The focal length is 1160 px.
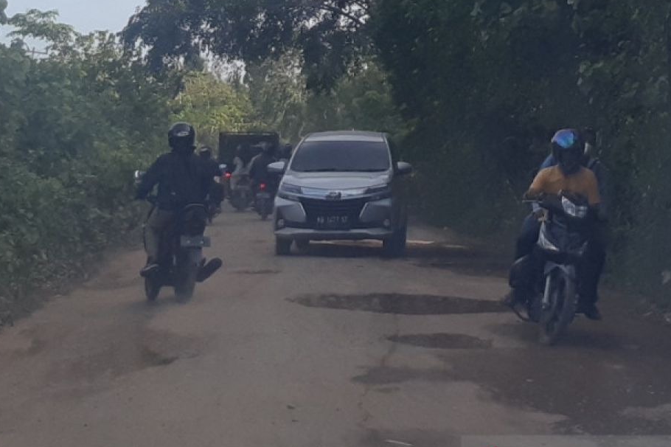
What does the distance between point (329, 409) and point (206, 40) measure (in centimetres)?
2764

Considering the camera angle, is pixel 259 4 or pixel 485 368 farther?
pixel 259 4

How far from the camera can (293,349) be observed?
31.0ft

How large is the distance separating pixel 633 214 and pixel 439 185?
38.4ft

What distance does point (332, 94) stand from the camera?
4948 cm

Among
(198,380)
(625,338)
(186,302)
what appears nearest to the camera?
(198,380)

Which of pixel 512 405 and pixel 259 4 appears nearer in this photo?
pixel 512 405

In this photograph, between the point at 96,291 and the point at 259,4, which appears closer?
the point at 96,291

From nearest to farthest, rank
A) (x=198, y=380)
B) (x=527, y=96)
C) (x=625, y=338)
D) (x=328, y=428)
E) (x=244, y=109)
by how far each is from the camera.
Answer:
(x=328, y=428) < (x=198, y=380) < (x=625, y=338) < (x=527, y=96) < (x=244, y=109)

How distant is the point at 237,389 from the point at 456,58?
42.8 ft

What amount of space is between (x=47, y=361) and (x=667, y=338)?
5205mm

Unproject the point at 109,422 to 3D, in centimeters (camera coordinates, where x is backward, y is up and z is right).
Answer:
(-735, -125, -143)

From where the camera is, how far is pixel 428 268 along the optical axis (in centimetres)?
1519

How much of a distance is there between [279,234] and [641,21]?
673 cm

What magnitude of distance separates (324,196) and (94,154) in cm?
442

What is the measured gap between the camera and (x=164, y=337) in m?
10.1

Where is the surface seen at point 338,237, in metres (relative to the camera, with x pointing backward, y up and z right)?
(-16.51, -0.20, 0.05)

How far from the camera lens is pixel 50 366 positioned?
9147 millimetres

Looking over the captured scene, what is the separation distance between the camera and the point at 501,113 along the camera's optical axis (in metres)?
19.4

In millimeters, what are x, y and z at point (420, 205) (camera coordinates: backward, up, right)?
(-27247, 424, 1997)

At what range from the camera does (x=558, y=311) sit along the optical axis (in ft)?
31.4

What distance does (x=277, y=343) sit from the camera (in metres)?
9.70

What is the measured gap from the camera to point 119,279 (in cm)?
1450
